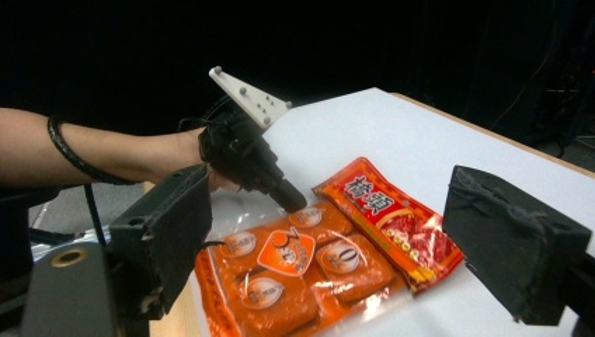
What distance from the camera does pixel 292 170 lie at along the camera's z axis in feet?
1.520

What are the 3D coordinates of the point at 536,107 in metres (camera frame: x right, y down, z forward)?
(1.129, -0.290, 1.416)

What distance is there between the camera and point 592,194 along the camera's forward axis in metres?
0.363

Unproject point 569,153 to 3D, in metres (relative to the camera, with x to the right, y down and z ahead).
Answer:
(1.388, -0.078, 1.537)

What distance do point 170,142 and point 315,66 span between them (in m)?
1.146

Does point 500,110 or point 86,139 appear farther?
point 500,110

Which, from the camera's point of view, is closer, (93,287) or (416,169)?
(93,287)

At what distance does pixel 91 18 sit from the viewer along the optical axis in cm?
94.9

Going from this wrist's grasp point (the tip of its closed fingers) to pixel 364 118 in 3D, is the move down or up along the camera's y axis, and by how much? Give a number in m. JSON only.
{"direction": "up", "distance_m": 0.107}

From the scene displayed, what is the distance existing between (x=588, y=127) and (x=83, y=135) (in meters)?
2.360

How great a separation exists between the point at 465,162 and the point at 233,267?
35.7 cm

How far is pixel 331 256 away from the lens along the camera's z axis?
0.957 ft

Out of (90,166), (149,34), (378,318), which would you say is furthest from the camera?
(149,34)

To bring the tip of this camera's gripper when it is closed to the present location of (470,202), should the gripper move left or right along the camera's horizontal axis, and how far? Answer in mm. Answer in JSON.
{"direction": "right", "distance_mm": 39}

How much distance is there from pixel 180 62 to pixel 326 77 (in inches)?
25.74

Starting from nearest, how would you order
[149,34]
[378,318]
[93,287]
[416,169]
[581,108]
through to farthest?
1. [93,287]
2. [378,318]
3. [416,169]
4. [149,34]
5. [581,108]

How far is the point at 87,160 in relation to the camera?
13.96 inches

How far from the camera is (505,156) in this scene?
44.6 cm

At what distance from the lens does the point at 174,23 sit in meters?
1.061

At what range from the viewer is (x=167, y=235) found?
70mm

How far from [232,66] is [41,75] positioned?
0.619 meters

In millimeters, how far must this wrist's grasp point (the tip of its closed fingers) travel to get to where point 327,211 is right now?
245

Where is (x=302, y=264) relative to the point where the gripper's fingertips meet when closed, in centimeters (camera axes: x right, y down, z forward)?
(-0.3, 8.2, 17.5)

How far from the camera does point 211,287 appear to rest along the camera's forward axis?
28.5 cm

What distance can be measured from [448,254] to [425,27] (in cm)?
146.3

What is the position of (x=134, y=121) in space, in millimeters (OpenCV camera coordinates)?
(-611, -180, 1143)
